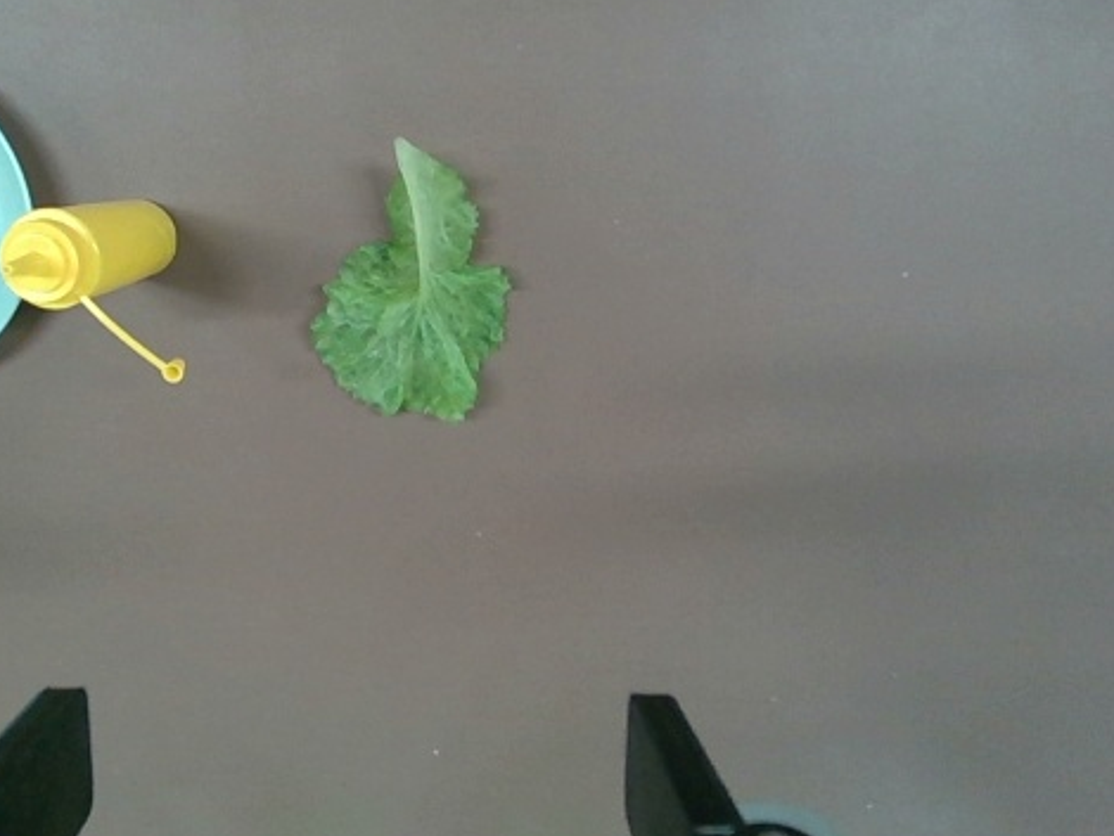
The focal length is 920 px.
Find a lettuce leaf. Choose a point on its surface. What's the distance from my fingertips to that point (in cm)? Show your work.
Where the fingertips would meet: at (367, 716), depth ≈ 16.4 cm
Lettuce leaf: at (408, 330), depth ≈ 56.4 cm
Ahead = object depth - fingertip depth = 56.4 - 16.4 = 40.0 cm
Right of the fingertips ≈ -0.1 cm
Down from the fingertips ≈ -9.2 cm
Total distance = √(ahead² + right² + down²) = √(40.0² + (-0.1)² + (-9.2)²) = 41.0 cm
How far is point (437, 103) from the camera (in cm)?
54.7
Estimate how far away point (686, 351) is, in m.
0.580
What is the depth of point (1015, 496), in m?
0.600
